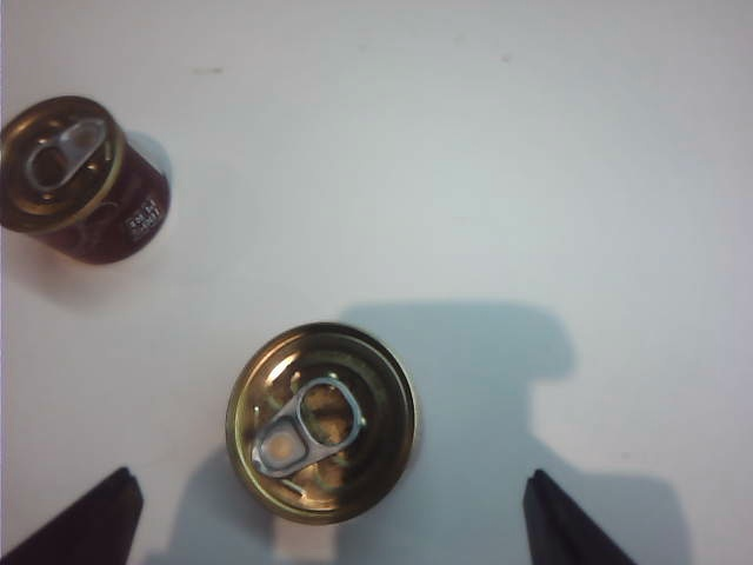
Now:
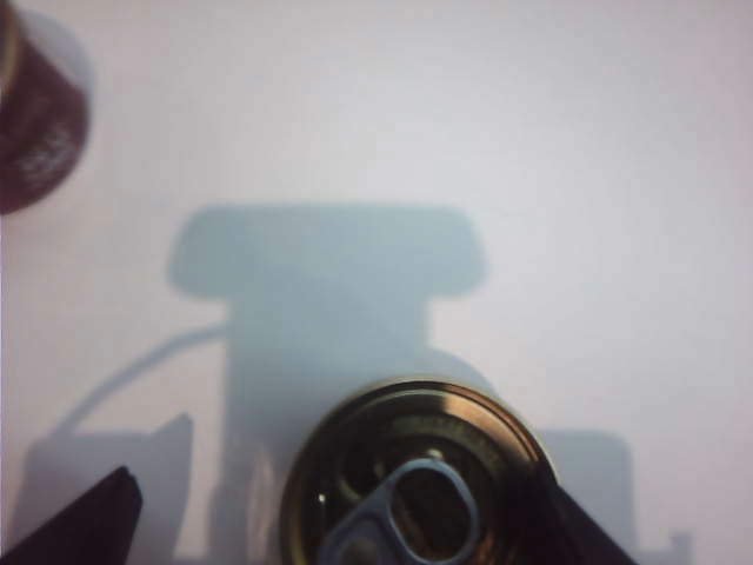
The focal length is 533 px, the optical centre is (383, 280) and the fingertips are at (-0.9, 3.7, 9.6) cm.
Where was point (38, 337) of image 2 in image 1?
[139, 338]
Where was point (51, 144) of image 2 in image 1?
[146, 209]
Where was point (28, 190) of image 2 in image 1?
[132, 241]
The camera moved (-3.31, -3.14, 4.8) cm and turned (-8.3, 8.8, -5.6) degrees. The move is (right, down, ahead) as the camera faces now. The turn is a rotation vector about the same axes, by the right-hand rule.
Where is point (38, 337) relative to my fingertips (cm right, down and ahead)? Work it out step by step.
Match in image 1: (139, 338)
Lens distortion: small
Corrected for the turn = (139, 338) rotated by (8.3, -8.8, 5.6) degrees = (31, 232)
Shift in y = 232 - 337 = -105 px
Pixels from centre = 232 - 280 = -48 px
Depth = (focal length × move down - pixels from centre × move ahead) / shift = (533 × (-3.14) - (-48) × 4.8) / (-105) = (-1673.62 - (-230.4)) / (-105) = -1443.22 / (-105) = 13.7 cm
Right of the camera = (x - centre x) × depth / focal length = (38 - 383) × 13.7 / 533 = -8.9 cm
Down from the camera = (y - centre y) × depth / focal length = (337 - 280) × 13.7 / 533 = 1.5 cm
From the fingertips = (right, down, depth) - fingertips = (-8.9, 1.5, 13.7) - (-0.9, 3.7, 9.6) = (-8.0, -2.2, 4.1) cm
If I closed now, would that point be between the fingertips? no
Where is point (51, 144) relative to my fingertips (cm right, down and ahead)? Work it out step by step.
Match in image 1: (146, 209)
Lens distortion: small
Corrected for the turn = (146, 209) rotated by (8.3, -8.8, 5.6) degrees = (42, 88)
Shift in y = 88 - 144 = -56 px
Pixels from centre = 88 - 280 = -192 px
Depth = (focal length × move down - pixels from centre × move ahead) / shift = (533 × (-3.14) - (-192) × 4.8) / (-56) = (-1673.62 - (-921.6)) / (-56) = -752.02 / (-56) = 13.4 cm
Right of the camera = (x - centre x) × depth / focal length = (51 - 383) × 13.4 / 533 = -8.3 cm
Down from the camera = (y - centre y) × depth / focal length = (144 - 280) × 13.4 / 533 = -3.4 cm
From the fingertips = (right, down, depth) - fingertips = (-8.3, -3.4, 13.4) - (-0.9, 3.7, 9.6) = (-7.4, -7.1, 3.8) cm
If I closed now, would that point be between the fingertips? no
